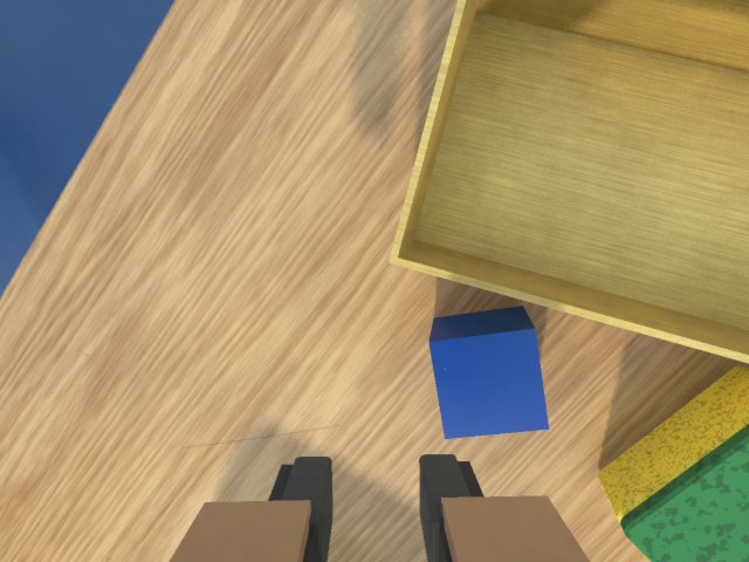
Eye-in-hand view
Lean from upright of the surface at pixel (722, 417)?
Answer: 0°.
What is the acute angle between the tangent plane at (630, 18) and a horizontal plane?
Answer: 90°.
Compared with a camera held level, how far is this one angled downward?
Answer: 77°.
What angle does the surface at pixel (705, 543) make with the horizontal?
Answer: 0°.
